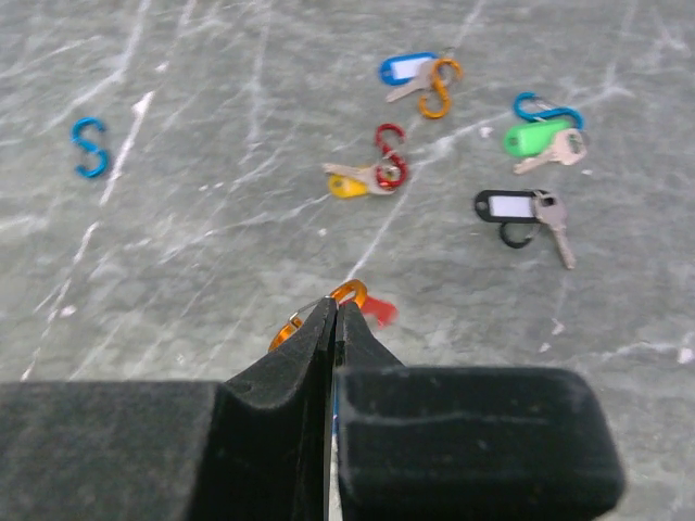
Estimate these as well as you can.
Of the point at (379, 32) and the point at (169, 367), the camera is farther from the point at (379, 32).
In this image, the depth of the point at (123, 264) is roughly 29 cm.
The image puts the point at (105, 376) at a depth of 27 cm.
Measured in 3D, the distance from the point at (378, 220) to the point at (577, 123) is 16 cm.
